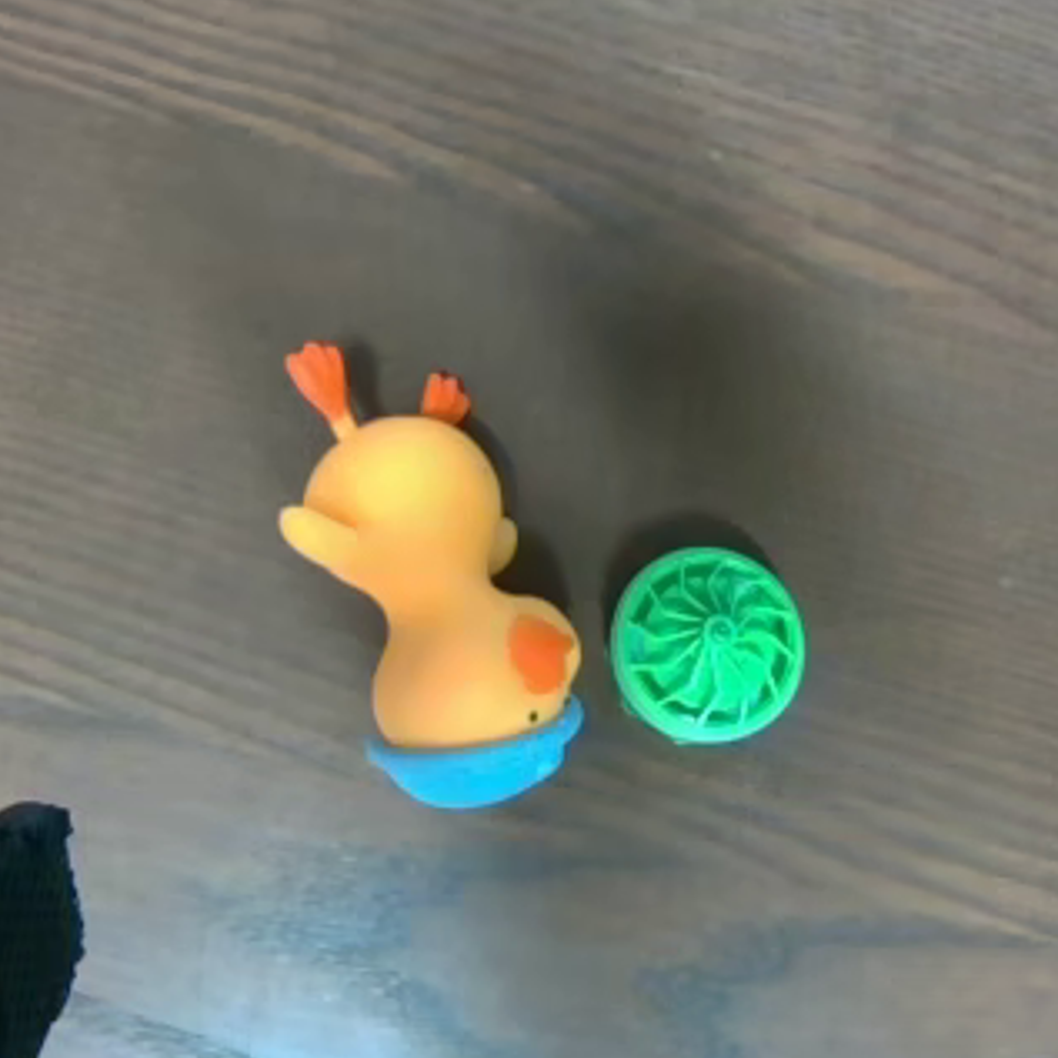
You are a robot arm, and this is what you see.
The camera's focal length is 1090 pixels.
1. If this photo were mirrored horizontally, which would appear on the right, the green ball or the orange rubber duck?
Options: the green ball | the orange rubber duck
the orange rubber duck
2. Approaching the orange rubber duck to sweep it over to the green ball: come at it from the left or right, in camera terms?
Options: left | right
left
